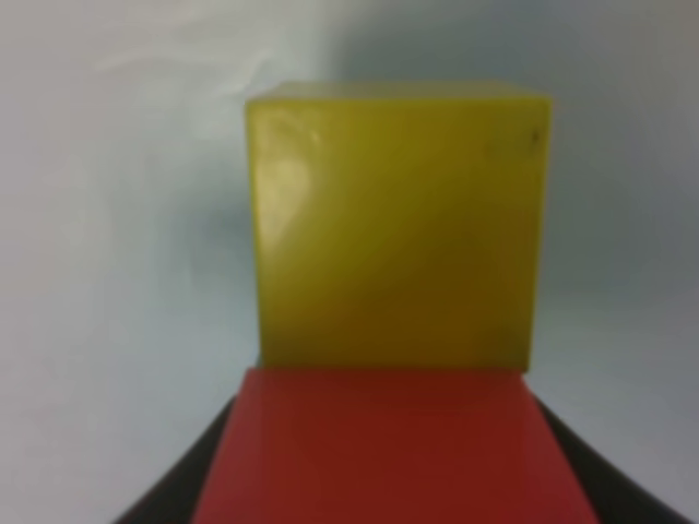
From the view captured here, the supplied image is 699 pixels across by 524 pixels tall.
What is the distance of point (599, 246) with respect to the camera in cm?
17.1

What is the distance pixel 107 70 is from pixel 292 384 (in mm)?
101

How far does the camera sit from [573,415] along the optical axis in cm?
18.6

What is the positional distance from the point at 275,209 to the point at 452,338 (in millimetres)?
38

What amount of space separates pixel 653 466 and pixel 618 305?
0.260 ft

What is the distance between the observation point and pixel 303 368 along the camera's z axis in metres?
0.117

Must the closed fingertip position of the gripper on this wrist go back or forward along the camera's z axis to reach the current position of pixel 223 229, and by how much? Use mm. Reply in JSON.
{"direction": "forward", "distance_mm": 57}

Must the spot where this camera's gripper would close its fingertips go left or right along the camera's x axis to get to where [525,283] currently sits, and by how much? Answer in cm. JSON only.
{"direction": "right", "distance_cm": 2.5}

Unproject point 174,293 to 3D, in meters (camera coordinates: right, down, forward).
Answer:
(-0.048, 0.008, 0.183)

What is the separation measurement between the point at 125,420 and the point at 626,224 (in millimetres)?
129

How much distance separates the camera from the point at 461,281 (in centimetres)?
11.1

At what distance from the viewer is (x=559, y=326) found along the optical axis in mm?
179

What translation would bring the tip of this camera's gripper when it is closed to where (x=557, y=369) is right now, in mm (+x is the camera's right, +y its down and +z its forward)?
(53, -2, 63)

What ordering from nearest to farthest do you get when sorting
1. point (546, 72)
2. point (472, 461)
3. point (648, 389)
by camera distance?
point (472, 461), point (546, 72), point (648, 389)

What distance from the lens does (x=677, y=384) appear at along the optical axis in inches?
7.14

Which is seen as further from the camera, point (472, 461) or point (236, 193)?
point (236, 193)

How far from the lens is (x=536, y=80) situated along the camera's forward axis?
160 millimetres

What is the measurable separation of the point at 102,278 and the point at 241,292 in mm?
39

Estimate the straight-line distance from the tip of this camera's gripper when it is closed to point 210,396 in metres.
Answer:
0.086

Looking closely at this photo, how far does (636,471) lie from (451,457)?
0.036 metres

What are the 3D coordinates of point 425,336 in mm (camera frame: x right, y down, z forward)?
(14, 12, 115)

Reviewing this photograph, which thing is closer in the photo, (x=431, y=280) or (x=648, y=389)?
(x=431, y=280)

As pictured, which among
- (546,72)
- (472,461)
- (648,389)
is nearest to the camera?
(472,461)

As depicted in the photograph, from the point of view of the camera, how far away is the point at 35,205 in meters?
0.179

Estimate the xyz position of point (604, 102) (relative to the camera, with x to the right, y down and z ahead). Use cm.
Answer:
(6.2, -4.0, 16.1)

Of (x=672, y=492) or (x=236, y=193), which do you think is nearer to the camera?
(x=672, y=492)

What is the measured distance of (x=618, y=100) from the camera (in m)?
0.160
